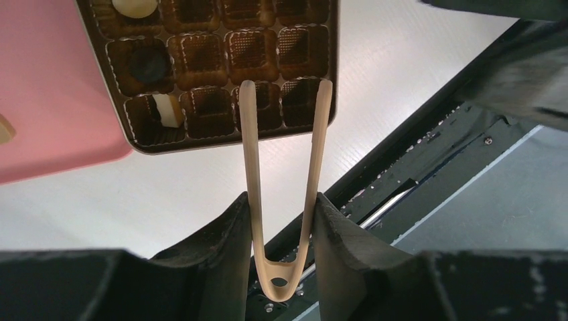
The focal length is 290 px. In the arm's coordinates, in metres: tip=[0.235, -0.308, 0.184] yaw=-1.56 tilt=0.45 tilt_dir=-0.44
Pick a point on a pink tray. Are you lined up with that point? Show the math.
Pink tray: at (55, 107)
Going straight down, the gripper lands at: (253, 117)
Gap right in the image ≈ -0.177 m
Gap up in the image ≈ 0.009 m
Image right, in the arm's axes = (cos(yaw), sin(yaw)) = (cos(-1.56), sin(-1.56)) = (0.011, -1.000)
Image up, in the arm's axes = (-sin(yaw), cos(yaw)) = (1.000, 0.011)
Move = gap right * image right + gap up * image up = -0.177 * (0.011, -1.000) + 0.009 * (1.000, 0.011) = (0.007, 0.177) m
New position = tip + move = (0.235, -0.308) + (0.007, 0.177) = (0.242, -0.131) m
Distance to move = sqrt(0.007^2 + 0.177^2) = 0.177 m
Lined up (within 0.02 m)? 0.177 >= 0.02, so no
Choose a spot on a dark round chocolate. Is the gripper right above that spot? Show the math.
Dark round chocolate: at (149, 60)
Going straight down, the gripper lands at: (253, 117)
Gap right in the image ≈ -0.082 m
Gap up in the image ≈ 0.050 m
Image right, in the arm's axes = (cos(yaw), sin(yaw)) = (cos(-1.56), sin(-1.56)) = (0.011, -1.000)
Image up, in the arm's axes = (-sin(yaw), cos(yaw)) = (1.000, 0.011)
Move = gap right * image right + gap up * image up = -0.082 * (0.011, -1.000) + 0.050 * (1.000, 0.011) = (0.049, 0.083) m
New position = tip + move = (0.235, -0.308) + (0.049, 0.083) = (0.284, -0.225) m
Distance to move = sqrt(0.049^2 + 0.083^2) = 0.096 m
Lined up (within 0.02 m)? 0.096 >= 0.02, so no
